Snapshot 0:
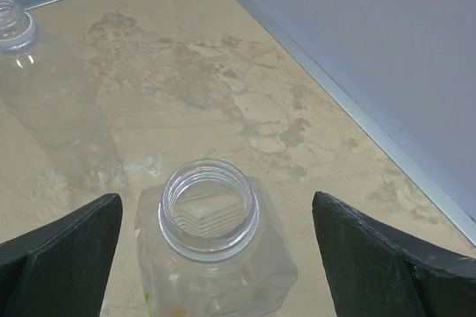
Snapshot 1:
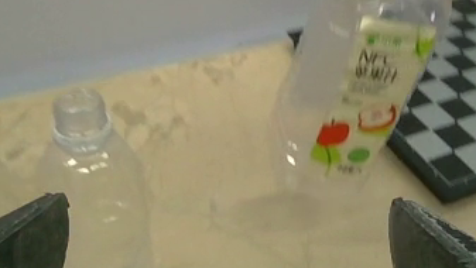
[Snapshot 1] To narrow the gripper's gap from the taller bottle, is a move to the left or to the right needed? Right
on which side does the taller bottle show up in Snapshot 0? Left
